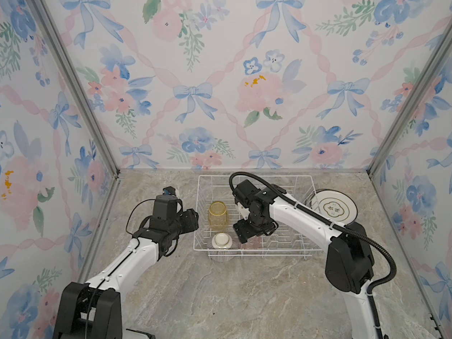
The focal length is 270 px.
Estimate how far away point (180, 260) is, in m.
0.95
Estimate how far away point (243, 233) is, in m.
0.83
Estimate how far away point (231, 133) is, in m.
1.11
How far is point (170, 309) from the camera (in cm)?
84.7
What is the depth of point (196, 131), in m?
1.10
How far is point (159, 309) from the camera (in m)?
0.85
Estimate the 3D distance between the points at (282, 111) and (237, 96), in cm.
18.1
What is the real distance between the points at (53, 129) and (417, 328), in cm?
127.5
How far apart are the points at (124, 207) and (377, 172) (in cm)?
112.9
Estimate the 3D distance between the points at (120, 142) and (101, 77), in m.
0.29
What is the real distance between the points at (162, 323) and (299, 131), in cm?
87.4
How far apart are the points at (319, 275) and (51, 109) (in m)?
1.02
